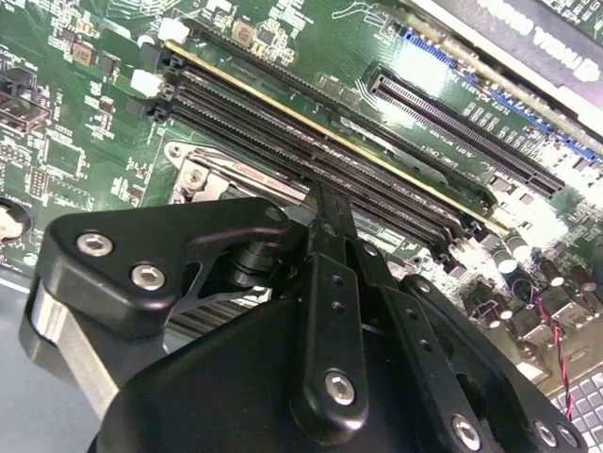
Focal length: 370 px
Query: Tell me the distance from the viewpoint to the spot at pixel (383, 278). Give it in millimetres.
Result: 115 millimetres or so.
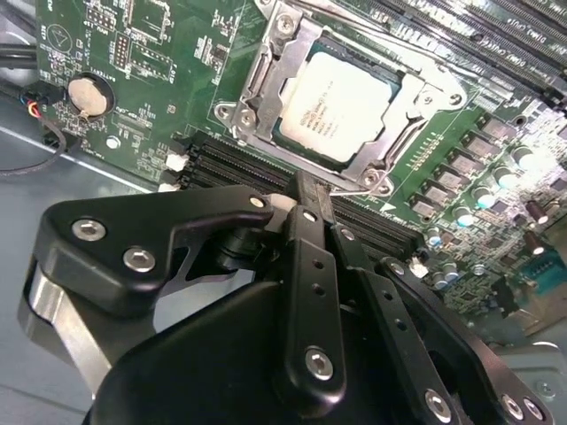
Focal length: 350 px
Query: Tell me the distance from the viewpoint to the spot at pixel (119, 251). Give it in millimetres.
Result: 72 millimetres or so.
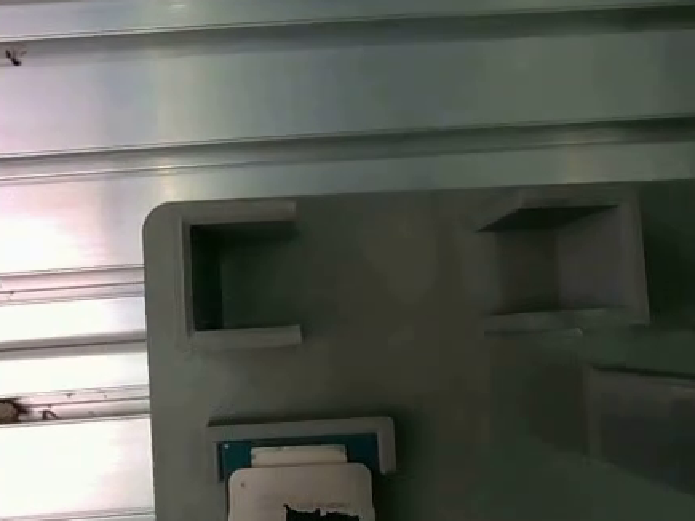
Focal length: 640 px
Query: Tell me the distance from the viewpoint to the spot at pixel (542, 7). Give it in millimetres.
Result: 231 millimetres or so.
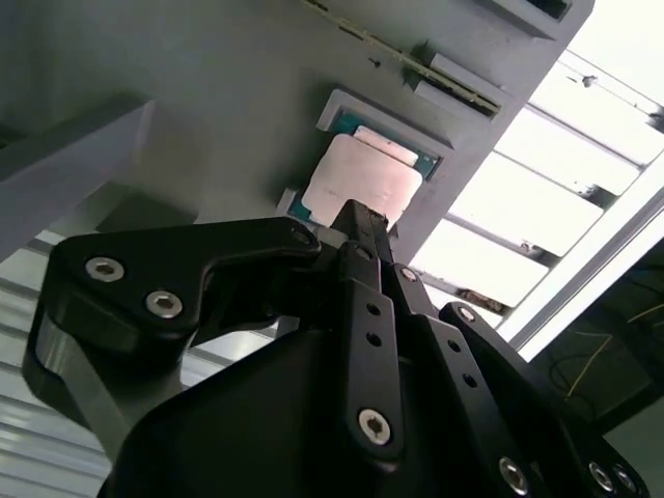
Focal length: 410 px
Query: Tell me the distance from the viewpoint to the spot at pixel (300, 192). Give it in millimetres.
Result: 184 millimetres or so.
